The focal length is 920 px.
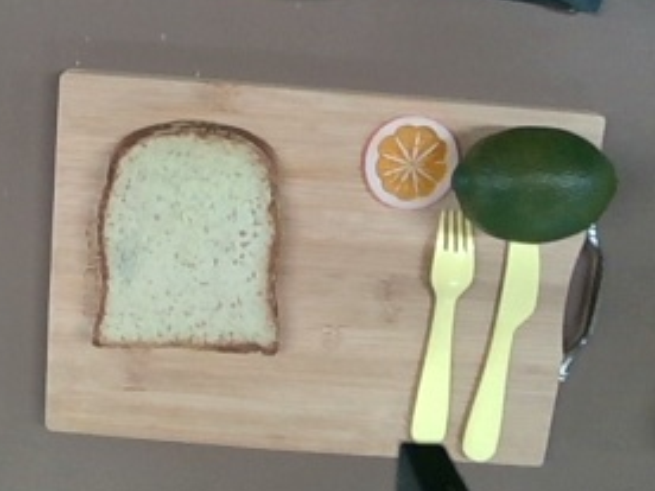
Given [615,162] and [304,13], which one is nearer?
[304,13]

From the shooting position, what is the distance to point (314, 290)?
1.944 ft

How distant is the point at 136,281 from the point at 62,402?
3.88 inches

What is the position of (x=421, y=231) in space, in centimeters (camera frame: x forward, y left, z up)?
(58.6, -5.6, 1.0)

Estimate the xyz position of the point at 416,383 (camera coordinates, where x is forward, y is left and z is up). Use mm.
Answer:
(622, -55, -87)

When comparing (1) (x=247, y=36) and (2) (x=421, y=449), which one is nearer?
(2) (x=421, y=449)

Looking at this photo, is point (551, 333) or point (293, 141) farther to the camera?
point (551, 333)

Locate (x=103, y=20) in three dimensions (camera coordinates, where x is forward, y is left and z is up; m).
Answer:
(0.533, 0.135, 0.136)

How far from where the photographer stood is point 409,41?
1.838 ft

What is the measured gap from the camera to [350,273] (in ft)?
1.94

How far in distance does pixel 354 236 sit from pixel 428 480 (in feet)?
1.45

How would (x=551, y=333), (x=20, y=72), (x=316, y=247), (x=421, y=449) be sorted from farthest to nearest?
(x=551, y=333) > (x=316, y=247) > (x=20, y=72) > (x=421, y=449)

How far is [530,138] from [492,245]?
0.09m

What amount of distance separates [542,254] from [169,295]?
234 mm

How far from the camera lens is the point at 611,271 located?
2.045 feet

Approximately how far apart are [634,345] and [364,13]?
0.28m

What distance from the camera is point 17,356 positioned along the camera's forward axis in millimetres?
596

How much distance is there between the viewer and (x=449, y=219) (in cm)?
58.2

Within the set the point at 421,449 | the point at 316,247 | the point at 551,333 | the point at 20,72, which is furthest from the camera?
the point at 551,333

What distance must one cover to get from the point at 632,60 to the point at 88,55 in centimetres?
33.2

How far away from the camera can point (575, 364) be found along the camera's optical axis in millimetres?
641

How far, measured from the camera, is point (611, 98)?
58.6cm

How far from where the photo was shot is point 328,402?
0.62 metres
